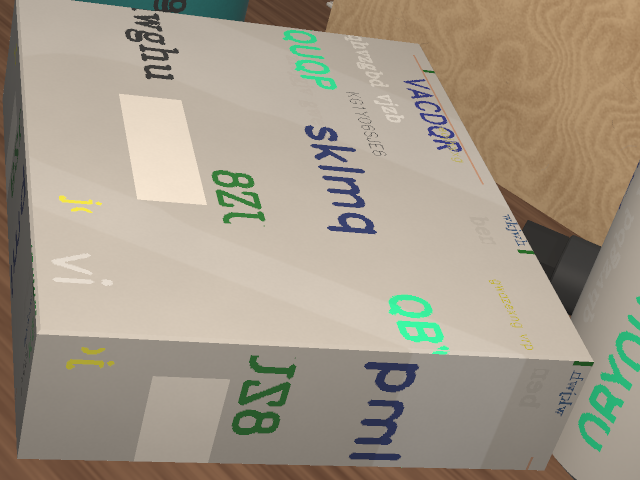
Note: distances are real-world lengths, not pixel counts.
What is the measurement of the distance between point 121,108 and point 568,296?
0.496ft

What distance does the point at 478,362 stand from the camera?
336mm

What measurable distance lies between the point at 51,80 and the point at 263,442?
130 millimetres

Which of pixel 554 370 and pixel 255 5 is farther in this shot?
pixel 255 5

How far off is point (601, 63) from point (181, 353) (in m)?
0.202

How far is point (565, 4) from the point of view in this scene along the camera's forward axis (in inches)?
17.68

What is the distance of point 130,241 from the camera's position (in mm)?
338

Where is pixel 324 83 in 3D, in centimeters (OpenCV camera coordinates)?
(0.1, -5.1, 43.4)

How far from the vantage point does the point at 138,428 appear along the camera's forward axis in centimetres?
32.5

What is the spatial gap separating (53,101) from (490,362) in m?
0.146

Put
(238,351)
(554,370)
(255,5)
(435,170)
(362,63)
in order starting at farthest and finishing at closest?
1. (255,5)
2. (362,63)
3. (435,170)
4. (554,370)
5. (238,351)

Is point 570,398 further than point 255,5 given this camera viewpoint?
No

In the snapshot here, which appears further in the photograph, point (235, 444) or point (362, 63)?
point (362, 63)

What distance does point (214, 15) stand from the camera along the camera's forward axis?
18.78 inches

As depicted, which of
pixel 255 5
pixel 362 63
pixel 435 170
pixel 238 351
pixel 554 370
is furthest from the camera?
pixel 255 5

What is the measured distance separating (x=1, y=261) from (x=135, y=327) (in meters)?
0.090

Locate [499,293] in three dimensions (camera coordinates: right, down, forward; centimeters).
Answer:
(4.8, 1.4, 35.8)

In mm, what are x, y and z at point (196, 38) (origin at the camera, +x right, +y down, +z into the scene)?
(-40, -66, 438)

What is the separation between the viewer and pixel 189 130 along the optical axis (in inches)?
15.31

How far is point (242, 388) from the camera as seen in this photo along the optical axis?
1.065ft

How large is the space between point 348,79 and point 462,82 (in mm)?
63

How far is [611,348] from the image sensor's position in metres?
0.340

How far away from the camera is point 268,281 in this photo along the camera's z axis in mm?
338
